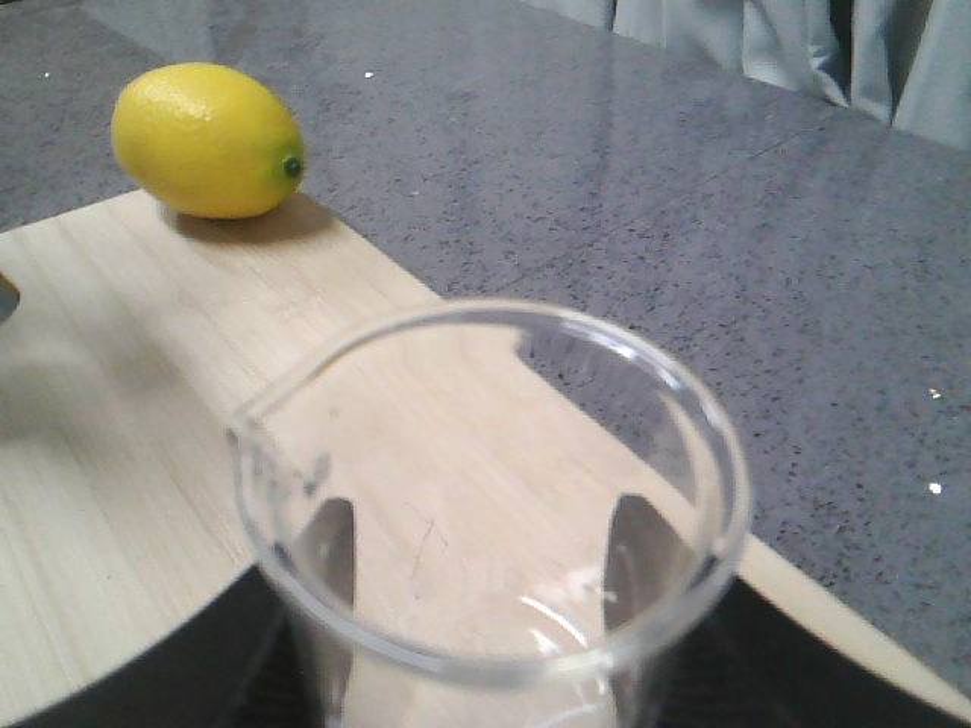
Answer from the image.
Measure the width of the lemon from the image. Tell me briefly.
roughly 0.077 metres
